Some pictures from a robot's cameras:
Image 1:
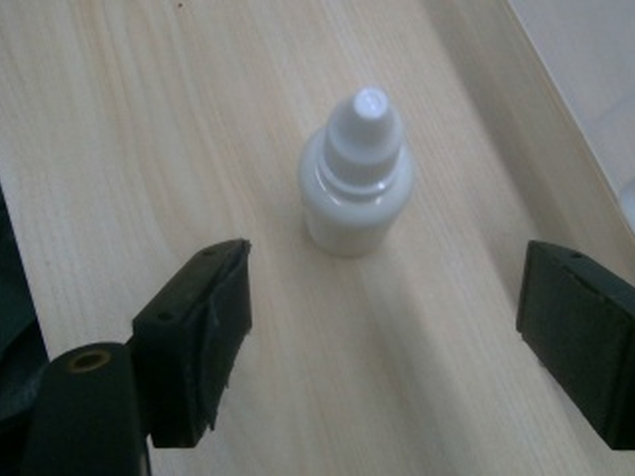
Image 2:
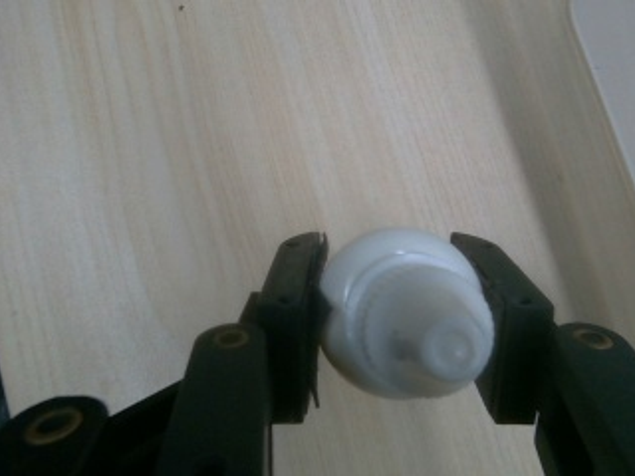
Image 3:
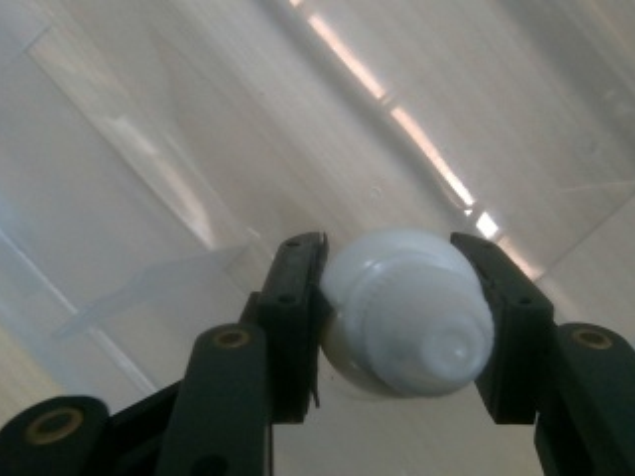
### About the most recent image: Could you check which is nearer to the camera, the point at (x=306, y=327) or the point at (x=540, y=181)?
The point at (x=306, y=327) is nearer the lens.

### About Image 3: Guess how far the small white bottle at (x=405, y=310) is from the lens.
Close to 6.9 cm.

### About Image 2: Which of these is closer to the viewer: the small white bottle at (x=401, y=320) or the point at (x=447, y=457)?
the small white bottle at (x=401, y=320)

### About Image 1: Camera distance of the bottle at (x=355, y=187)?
It's roughly 11.4 cm from the lens.

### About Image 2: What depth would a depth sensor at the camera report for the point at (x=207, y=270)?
It's 14.1 cm away.

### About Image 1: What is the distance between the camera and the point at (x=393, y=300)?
15.3 cm or so.

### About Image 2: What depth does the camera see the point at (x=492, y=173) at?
Somewhere near 14.0 cm.

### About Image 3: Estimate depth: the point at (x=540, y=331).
About 7.1 cm from the camera.

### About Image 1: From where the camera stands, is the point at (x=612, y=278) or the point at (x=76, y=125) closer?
It's the point at (x=612, y=278).

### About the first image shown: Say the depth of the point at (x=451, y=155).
That's 16.2 cm.

